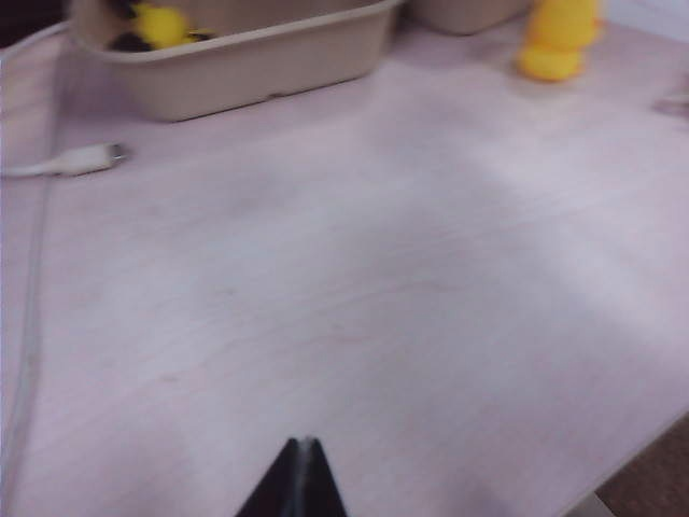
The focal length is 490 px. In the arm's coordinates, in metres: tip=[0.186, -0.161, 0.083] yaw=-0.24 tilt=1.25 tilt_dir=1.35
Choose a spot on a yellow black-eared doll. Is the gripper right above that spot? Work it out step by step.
Yellow black-eared doll: at (160, 24)
Where the gripper would land: below the image
Offset right in the image ≈ -0.106 m
Offset up in the image ≈ 0.252 m
Image right, in the arm's axes = (cos(yaw), sin(yaw)) = (cos(-0.24), sin(-0.24)) = (0.971, -0.238)
Image up, in the arm's axes = (-sin(yaw), cos(yaw)) = (0.238, 0.971)
Move = offset right × image right + offset up × image up = -0.106 × (0.971, -0.238) + 0.252 × (0.238, 0.971) = (-0.043, 0.270) m
New position = tip + move = (0.186, -0.161) + (-0.043, 0.270) = (0.143, 0.109) m
Length of the move = √((-0.043)² + 0.270²) = 0.273 m
Lined up (within 0.02 m)? 0.273 ≥ 0.02, so no
